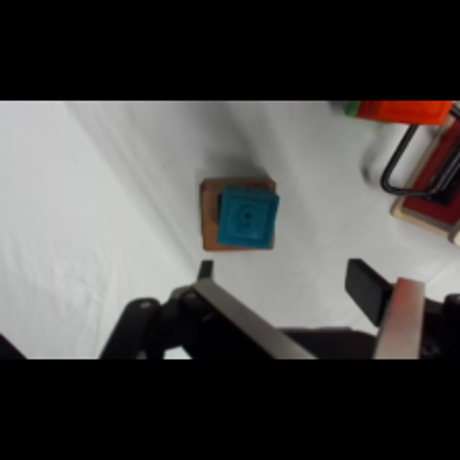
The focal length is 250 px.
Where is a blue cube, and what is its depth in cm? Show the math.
Pixel: (247, 214)
Endpoints: (221, 214), (274, 220)
Apparent span = √((274 − 221)² + (220 − 214)²) = 53 px
True span ≈ 5.6 cm
Depth = focal length × true span ÷ apparent span = 250 × 5.6 ÷ 53 = 26.4 cm
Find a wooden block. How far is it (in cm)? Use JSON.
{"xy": [212, 189], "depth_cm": 29.1}
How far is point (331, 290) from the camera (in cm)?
37.8
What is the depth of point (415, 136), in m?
0.306
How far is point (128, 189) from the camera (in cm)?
32.8
